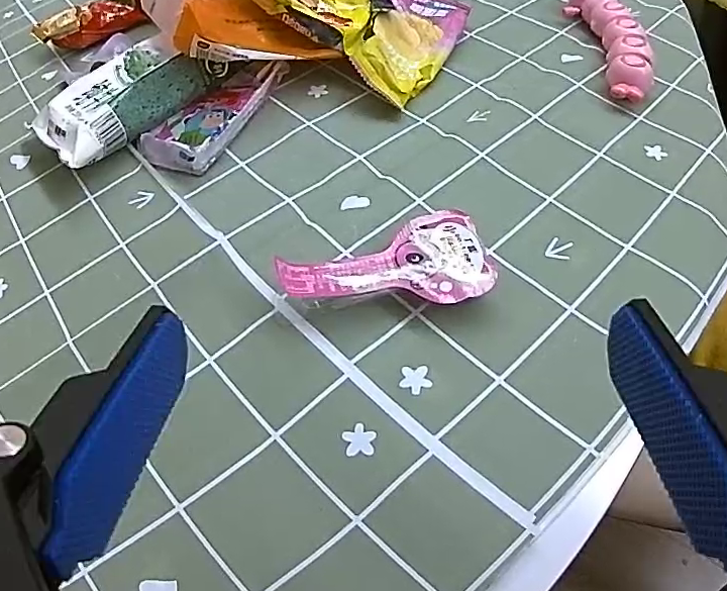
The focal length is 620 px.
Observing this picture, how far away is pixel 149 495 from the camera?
0.234 metres

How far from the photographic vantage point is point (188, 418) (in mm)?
254

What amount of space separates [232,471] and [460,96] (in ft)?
0.866

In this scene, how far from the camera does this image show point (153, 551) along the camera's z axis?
0.720ft

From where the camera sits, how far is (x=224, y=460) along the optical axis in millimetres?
243

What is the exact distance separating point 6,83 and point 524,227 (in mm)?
425

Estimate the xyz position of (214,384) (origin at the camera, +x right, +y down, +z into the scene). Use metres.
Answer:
(-0.064, 0.040, 0.265)

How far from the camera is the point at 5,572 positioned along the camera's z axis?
0.188 feet

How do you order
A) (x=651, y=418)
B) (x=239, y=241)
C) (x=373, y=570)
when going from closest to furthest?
(x=651, y=418)
(x=373, y=570)
(x=239, y=241)

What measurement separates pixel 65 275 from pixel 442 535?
8.94 inches

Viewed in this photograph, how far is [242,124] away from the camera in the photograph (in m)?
0.373

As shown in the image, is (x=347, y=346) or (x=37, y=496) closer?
(x=37, y=496)

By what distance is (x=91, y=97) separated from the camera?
352 millimetres

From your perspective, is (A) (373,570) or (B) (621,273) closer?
(A) (373,570)

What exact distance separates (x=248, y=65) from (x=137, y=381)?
33.9cm

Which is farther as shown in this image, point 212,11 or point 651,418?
point 212,11

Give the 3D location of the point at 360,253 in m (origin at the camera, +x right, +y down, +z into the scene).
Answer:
(-0.001, -0.021, 0.303)

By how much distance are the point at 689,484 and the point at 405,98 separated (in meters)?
0.324

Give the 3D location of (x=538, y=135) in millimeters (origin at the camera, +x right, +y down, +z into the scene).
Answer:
(103, -92, 346)

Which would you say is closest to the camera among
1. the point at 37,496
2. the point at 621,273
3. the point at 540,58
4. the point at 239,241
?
the point at 37,496

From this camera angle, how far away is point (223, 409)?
25.6cm

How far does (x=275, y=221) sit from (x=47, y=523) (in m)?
0.260

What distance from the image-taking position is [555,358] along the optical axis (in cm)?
26.0
